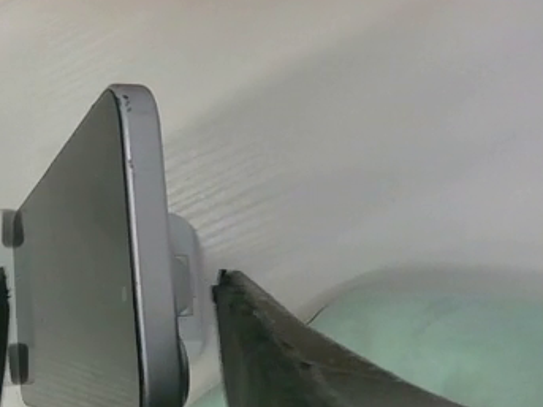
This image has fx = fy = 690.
Q1. Find the depth of the spot at pixel <480, 49>.
A1. Around 0.309 m.

Q2. Along the viewing direction, how far away is the spot at pixel <296, 384>?
A2. Around 0.088 m.

Q3. Does the spot at pixel <15, 24> fall at a range of less than 0.2 m from the camera? Yes or no?
A3. No.

Q4. Straight-line distance, the spot at pixel <445, 116> to the spot at pixel <67, 279>?
A4. Around 0.192 m.

Q5. I want to know how far the spot at pixel <429, 346> is from the camera.
A5. Around 0.261 m.

Q6. Depth check: is the spot at pixel <67, 279> in front of the spot at pixel <274, 113> from the camera's point of view? Yes or no?
A6. Yes.

Q7. Measure how far the spot at pixel <429, 346> and the spot at pixel <15, 24> are from each other.
A7. Around 0.236 m.

Q8. What's the straight distance from the spot at pixel <480, 49> over to the spot at pixel <296, 384>?
A8. Around 0.251 m.

